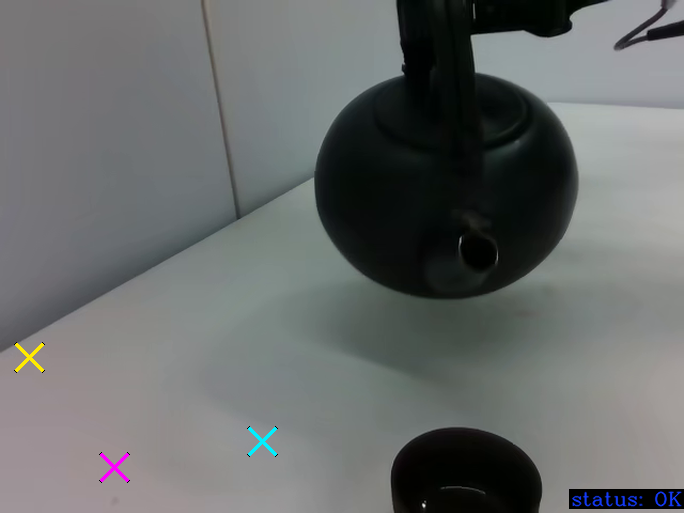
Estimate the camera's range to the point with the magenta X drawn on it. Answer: ~29.1 cm
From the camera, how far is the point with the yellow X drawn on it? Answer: ~38.0 cm
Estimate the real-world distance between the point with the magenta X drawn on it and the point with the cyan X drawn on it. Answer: ~6.5 cm
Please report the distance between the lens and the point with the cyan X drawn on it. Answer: ~29.6 cm
